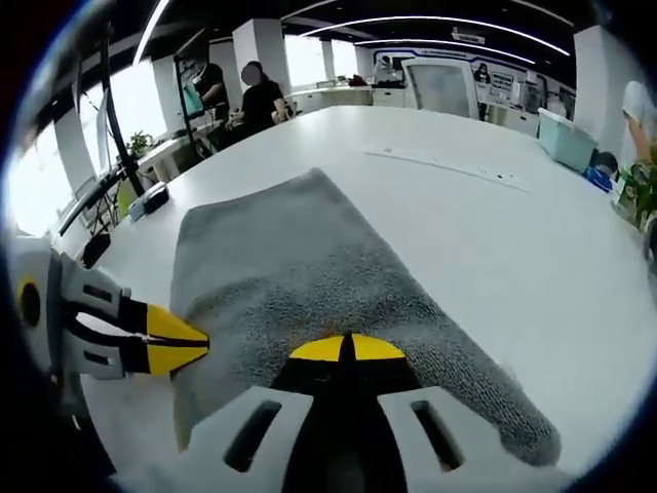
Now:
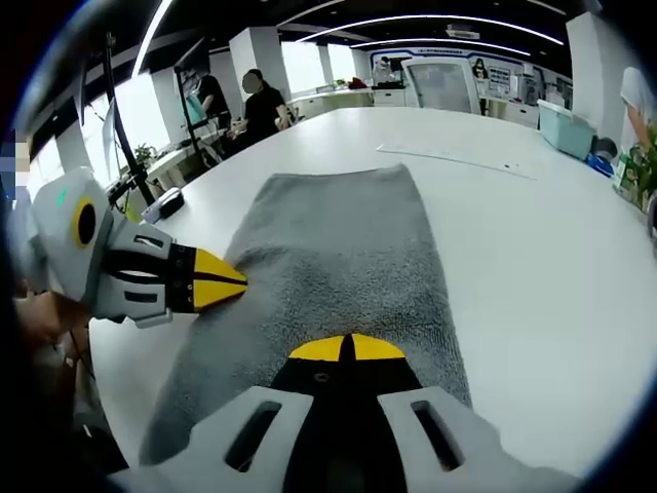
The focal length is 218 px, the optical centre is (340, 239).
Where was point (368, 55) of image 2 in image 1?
[371, 53]
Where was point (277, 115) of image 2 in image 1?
[274, 109]
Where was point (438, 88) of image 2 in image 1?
[438, 90]
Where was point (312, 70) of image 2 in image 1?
[314, 65]
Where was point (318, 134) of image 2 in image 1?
[308, 133]
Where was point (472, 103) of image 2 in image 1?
[471, 107]
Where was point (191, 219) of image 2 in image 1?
[174, 216]
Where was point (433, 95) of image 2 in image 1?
[432, 96]
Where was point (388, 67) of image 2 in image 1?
[389, 66]
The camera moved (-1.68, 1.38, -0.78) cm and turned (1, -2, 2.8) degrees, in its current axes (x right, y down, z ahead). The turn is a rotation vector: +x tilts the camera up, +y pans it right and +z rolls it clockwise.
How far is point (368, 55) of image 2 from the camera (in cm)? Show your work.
In image 1: (371, 53)
Lens distortion: too large to triangulate
Depth by eye: about 499.6 cm
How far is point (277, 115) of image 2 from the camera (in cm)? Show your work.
In image 1: (274, 109)
Lens distortion: too large to triangulate
Depth by eye: about 182.6 cm
